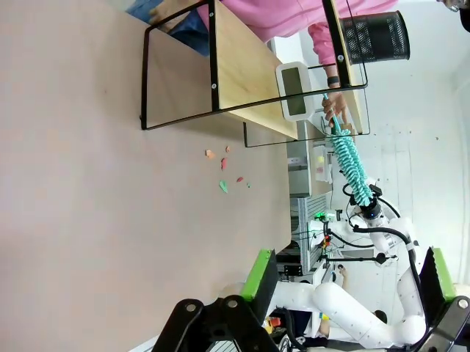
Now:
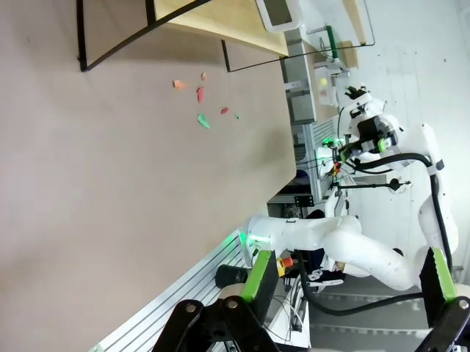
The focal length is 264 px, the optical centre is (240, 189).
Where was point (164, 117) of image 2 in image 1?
[195, 179]
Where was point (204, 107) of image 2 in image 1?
[225, 174]
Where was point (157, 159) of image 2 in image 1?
[187, 212]
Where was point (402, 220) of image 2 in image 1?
[388, 292]
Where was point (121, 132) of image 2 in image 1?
[165, 185]
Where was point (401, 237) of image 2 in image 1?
[385, 309]
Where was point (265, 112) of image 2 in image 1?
[271, 184]
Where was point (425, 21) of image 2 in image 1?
[421, 102]
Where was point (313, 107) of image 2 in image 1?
[309, 182]
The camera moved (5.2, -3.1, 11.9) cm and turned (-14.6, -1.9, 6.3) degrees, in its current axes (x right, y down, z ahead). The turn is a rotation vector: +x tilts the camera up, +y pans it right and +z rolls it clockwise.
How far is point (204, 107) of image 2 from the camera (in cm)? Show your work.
Same point in image 1: (225, 174)
Lens distortion: small
Corrected for the turn = (225, 174) rotated by (14.6, 1.9, -6.3) degrees = (228, 106)
Disparity in x = 228 − 204 = 24 px
Pixels from centre = 228 − 240 = -12 px
Depth = (focal length × move right − pixels from centre × move ahead) ÷ disparity = (264 × 5.2 − (-12) × 11.9) ÷ 24 = (1372.8 − (-142.8)) ÷ 24 = 1515.6 ÷ 24 = 63.1 cm
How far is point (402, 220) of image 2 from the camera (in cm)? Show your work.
Same point in image 1: (388, 292)
Lens distortion: too large to triangulate
Estimated depth ≈ 243.2 cm
